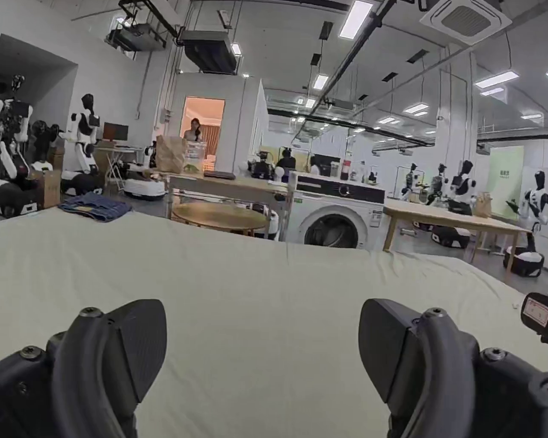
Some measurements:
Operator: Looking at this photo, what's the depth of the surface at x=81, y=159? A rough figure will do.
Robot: Around 2.7 m.
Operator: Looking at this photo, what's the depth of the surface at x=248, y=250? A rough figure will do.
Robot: Around 0.9 m.
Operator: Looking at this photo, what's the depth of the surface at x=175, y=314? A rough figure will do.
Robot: Around 0.4 m.
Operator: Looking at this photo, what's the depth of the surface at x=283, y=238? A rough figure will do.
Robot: Around 1.6 m.
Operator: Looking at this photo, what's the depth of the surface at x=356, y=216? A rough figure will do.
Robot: Around 1.5 m.
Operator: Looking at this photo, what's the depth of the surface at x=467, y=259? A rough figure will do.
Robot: Around 3.0 m.
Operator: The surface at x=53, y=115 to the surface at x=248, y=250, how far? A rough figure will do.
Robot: Around 5.2 m.
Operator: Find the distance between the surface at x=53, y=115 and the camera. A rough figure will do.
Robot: Around 3.1 m.
